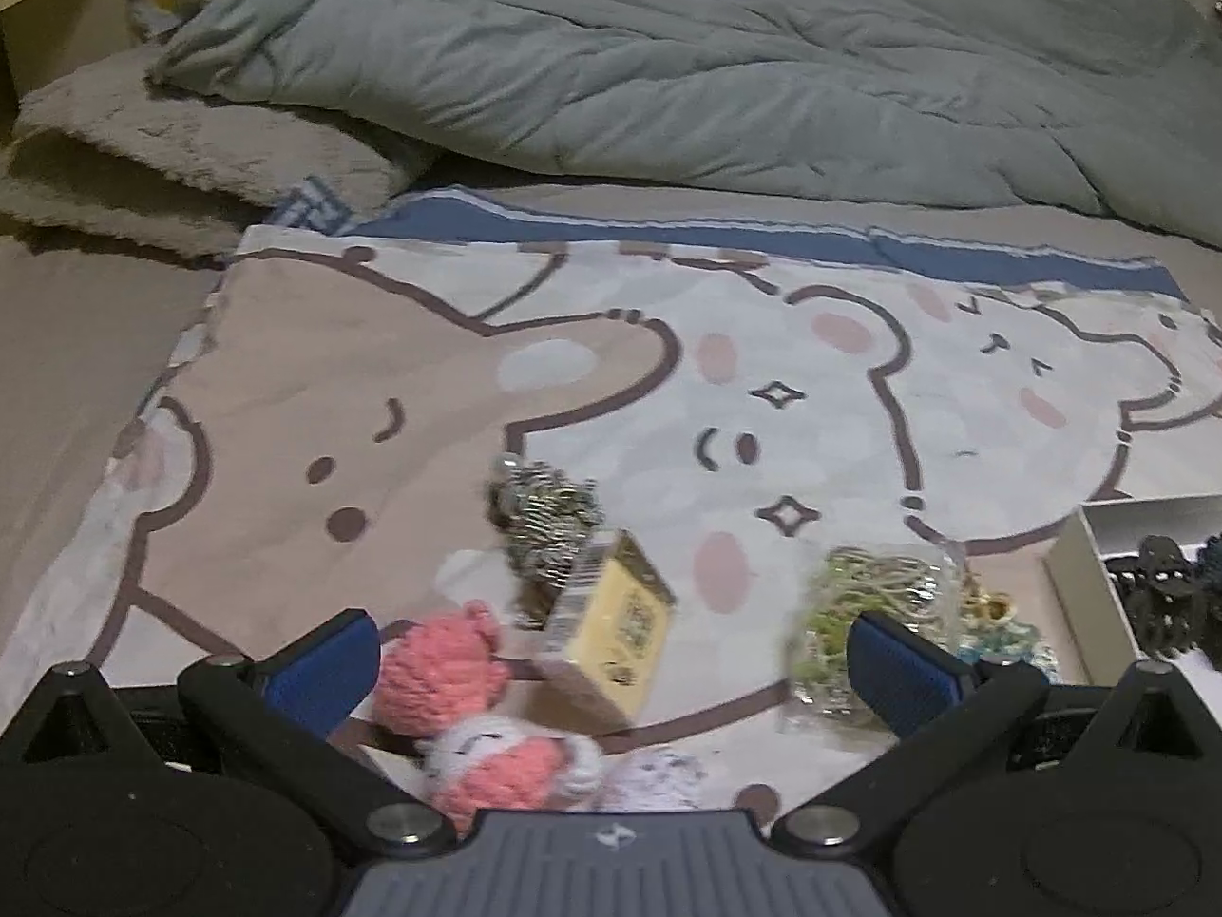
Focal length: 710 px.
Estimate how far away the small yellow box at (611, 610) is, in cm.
32.1
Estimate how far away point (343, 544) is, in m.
0.364
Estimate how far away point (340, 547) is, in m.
0.363
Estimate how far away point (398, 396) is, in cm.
44.7
